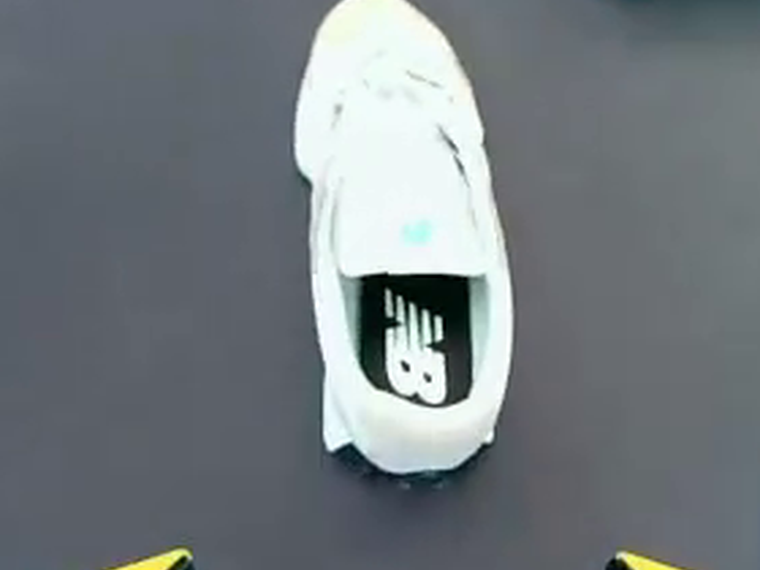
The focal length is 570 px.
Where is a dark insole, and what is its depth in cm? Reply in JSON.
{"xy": [416, 346], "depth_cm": 25.0}
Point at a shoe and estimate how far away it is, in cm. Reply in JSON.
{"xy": [411, 283], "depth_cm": 25.3}
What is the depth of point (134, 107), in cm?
33.8
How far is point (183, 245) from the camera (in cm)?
32.9
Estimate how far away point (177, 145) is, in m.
0.337
